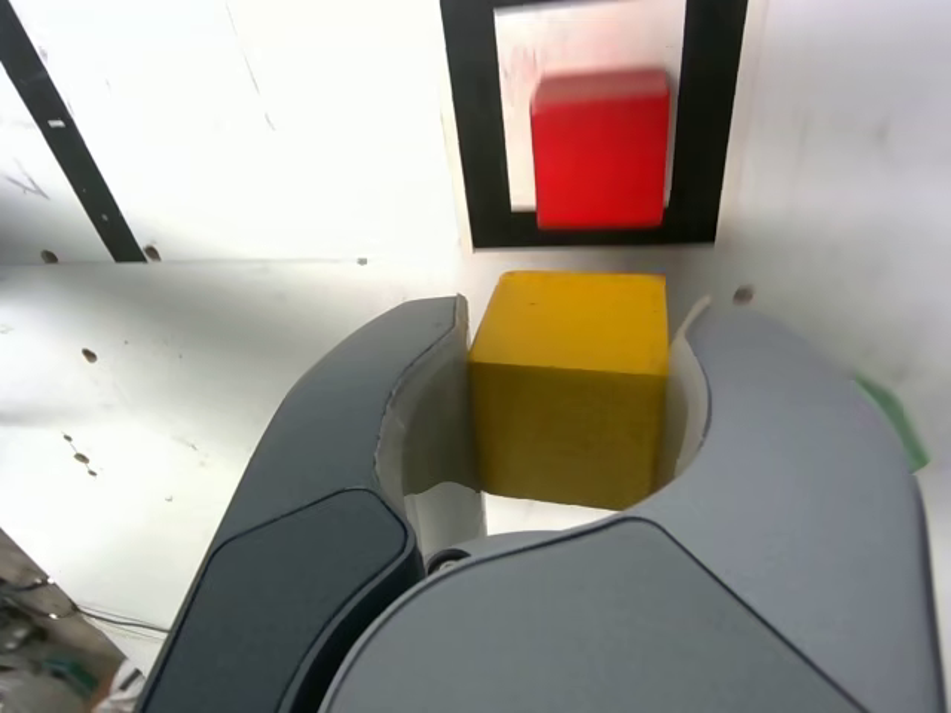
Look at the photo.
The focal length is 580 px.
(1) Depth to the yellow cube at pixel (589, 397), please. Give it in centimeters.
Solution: 11.2 centimeters
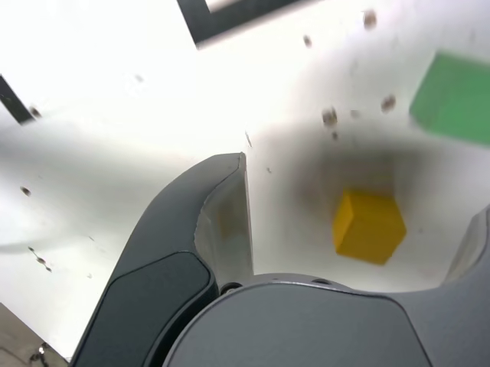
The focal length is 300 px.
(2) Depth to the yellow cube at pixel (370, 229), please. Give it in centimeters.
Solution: 22.1 centimeters
